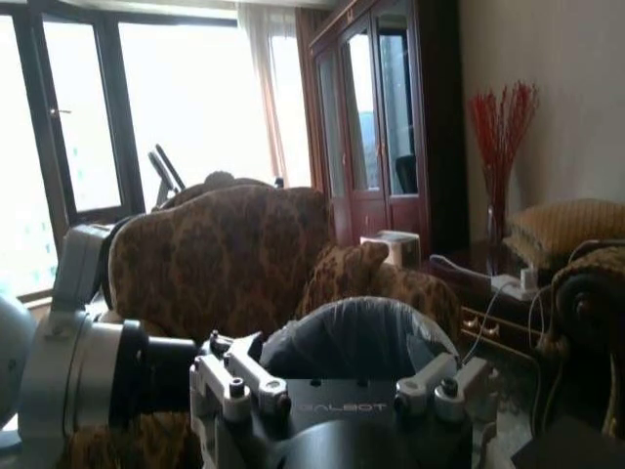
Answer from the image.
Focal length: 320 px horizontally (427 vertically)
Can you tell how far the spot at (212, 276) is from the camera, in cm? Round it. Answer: Looks like 131cm.
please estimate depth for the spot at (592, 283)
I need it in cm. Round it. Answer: The camera is 100cm from the spot at (592, 283).
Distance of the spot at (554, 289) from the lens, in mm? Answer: 1104mm or so.
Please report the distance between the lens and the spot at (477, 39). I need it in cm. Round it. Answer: Maybe 217cm.
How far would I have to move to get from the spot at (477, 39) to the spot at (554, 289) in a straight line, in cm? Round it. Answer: Somewhere around 160cm.
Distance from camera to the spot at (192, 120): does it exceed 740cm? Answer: no
